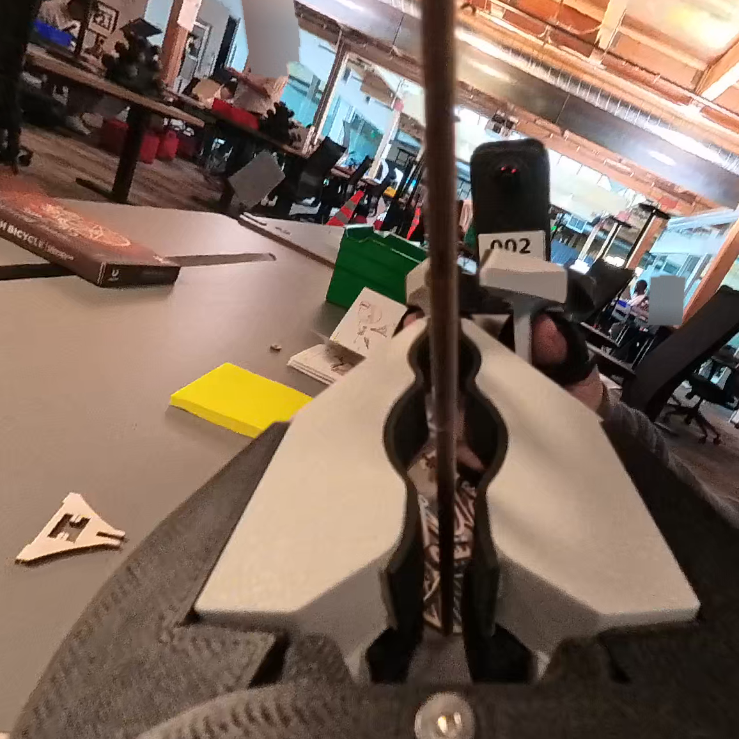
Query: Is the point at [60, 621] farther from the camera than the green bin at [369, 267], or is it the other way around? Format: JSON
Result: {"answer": "green bin at [369, 267]"}
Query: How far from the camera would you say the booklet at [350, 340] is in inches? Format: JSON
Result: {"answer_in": 21.6}
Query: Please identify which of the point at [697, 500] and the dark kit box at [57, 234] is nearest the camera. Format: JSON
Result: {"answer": "point at [697, 500]"}
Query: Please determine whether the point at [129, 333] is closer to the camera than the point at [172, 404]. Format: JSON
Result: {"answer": false}
